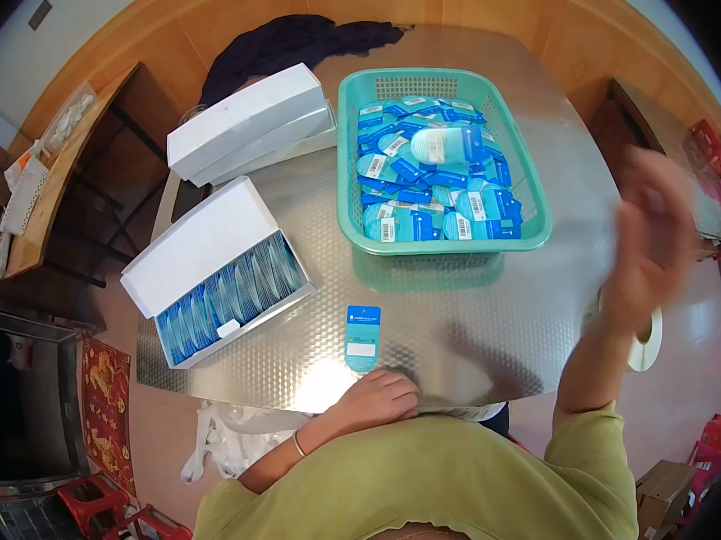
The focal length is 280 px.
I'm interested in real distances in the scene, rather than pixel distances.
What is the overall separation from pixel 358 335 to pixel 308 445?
0.567 feet

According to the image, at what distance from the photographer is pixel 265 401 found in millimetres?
2554

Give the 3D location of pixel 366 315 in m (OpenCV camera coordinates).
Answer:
(0.009, 0.067, 0.402)

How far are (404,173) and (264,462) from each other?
0.451m

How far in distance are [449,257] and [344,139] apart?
14.63 inches

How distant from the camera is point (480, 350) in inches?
21.23

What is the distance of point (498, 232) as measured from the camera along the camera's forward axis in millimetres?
364

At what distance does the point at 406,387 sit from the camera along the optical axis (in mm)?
323

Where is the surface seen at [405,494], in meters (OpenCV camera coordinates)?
(0.041, 0.186, 0.173)

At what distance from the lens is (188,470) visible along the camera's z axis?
0.757m

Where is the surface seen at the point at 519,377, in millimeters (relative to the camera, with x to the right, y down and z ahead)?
(354, 231, 505)

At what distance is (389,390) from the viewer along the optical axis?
31.2 centimetres

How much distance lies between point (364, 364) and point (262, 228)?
0.818ft

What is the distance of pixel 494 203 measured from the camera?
0.370m

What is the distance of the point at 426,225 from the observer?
37.7cm

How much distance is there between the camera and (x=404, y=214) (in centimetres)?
39.0

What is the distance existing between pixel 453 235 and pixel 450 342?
0.284 meters
